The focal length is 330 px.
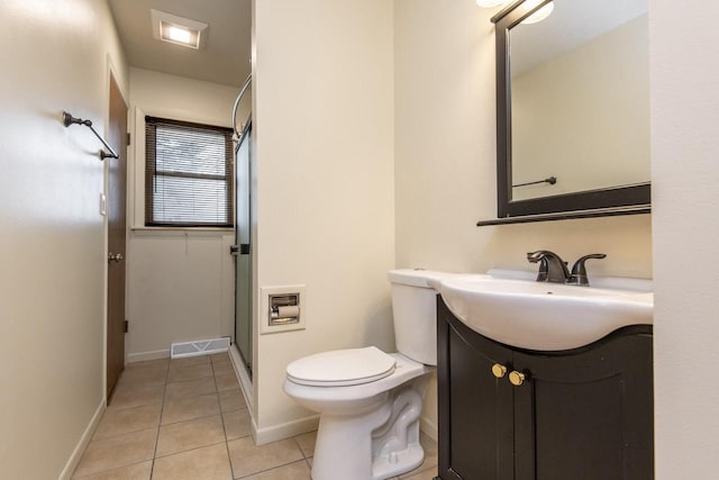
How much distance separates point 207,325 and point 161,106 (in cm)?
190

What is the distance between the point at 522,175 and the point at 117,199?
2.46 m

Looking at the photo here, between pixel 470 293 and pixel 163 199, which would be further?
pixel 163 199

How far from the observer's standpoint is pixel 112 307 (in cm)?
210

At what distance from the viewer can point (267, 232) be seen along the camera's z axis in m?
1.58

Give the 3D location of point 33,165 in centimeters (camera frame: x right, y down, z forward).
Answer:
(-103, -23, 104)

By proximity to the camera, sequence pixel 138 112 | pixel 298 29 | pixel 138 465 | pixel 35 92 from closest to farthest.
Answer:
pixel 35 92 < pixel 138 465 < pixel 298 29 < pixel 138 112

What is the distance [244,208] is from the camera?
242 cm

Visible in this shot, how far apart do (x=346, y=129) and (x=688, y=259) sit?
61.8 inches

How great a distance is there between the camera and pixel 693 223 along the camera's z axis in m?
0.41

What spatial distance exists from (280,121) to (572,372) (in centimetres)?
150

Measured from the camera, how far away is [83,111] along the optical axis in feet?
5.07

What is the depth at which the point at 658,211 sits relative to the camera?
45 centimetres

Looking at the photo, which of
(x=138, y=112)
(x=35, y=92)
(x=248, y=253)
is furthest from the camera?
(x=138, y=112)

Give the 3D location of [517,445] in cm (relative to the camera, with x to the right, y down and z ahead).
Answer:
(41, 53, 85)

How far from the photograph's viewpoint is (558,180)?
1.06 meters

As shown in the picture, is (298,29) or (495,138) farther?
(298,29)

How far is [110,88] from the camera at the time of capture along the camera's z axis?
6.73ft

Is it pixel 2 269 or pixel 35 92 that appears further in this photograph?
pixel 35 92

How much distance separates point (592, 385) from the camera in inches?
27.4

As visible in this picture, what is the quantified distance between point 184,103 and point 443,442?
311cm

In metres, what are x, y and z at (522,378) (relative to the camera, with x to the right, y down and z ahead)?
(0.41, 0.34, 0.82)

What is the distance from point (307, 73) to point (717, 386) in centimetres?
177
